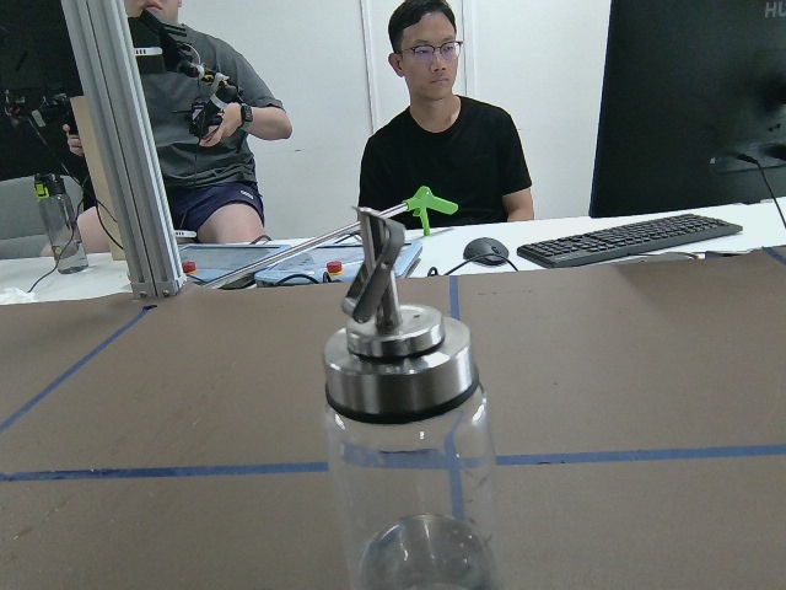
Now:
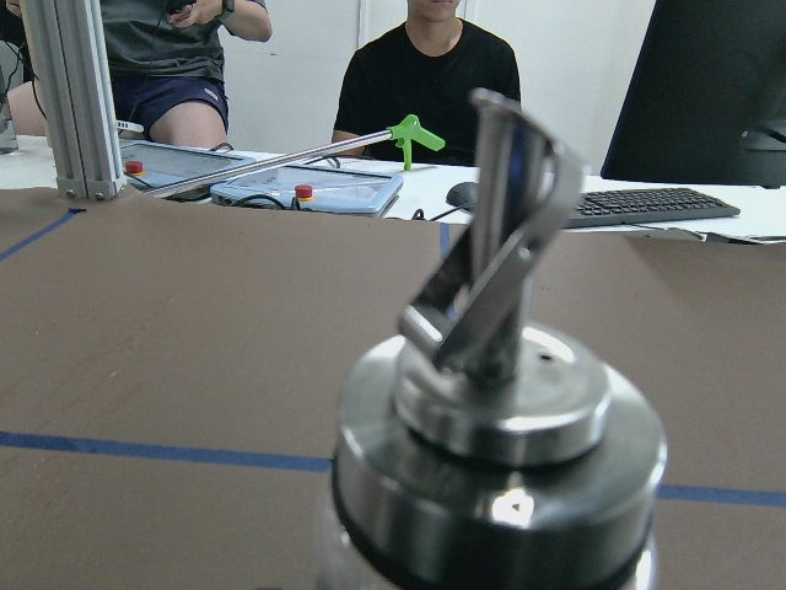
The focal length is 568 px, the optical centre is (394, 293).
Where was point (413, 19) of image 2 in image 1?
[415, 102]
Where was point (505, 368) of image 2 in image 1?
[394, 321]
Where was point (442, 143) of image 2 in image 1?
[455, 207]
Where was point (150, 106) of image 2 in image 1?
[196, 213]
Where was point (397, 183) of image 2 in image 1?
[417, 248]
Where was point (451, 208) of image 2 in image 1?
[463, 262]
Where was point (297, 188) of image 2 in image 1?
[329, 265]
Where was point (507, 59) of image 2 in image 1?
[506, 125]
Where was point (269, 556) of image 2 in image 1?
[323, 526]
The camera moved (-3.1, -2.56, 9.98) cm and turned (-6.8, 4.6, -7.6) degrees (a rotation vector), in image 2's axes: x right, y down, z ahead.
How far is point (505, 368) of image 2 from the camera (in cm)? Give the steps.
In image 1: (394, 321)
Lens distortion: small
Without the rotation = (394, 321) rotated by (6.8, -4.6, 7.6) degrees = (349, 250)
Disparity in x = 349 - 505 = -156 px
Pixels from centre = 349 - 394 = -45 px
Depth = (focal length * move right - pixels from centre * move ahead) / disparity = (568 * (-3.1) - (-45) * 9.98) / (-156) = (-1760.8 - (-449.1)) / (-156) = -1311.7 / (-156) = 8.4 cm
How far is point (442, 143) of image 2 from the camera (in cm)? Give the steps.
In image 1: (455, 207)
Lens distortion: small
Without the rotation = (455, 207) rotated by (6.8, -4.6, 7.6) degrees = (426, 143)
Disparity in x = 426 - 442 = -16 px
Pixels from centre = 426 - 394 = 32 px
Depth = (focal length * move right - pixels from centre * move ahead) / disparity = (568 * (-3.1) - 32 * 9.98) / (-16) = (-1760.8 - 319.36) / (-16) = -2080.16 / (-16) = 130.0 cm
